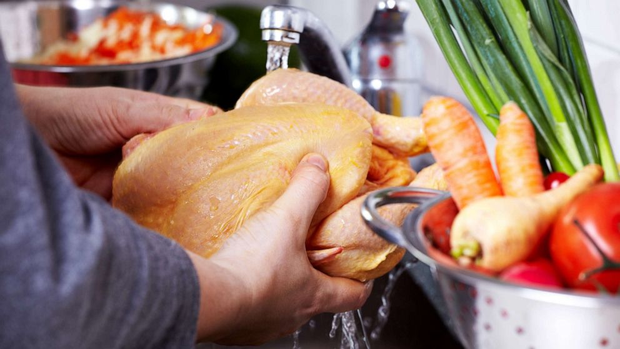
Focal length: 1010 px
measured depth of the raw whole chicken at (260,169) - 85.6 cm
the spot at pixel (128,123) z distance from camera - 98.9 cm
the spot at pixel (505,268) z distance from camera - 62.0 cm
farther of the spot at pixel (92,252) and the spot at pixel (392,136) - the spot at pixel (392,136)
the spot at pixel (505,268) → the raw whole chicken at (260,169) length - 29.3 cm
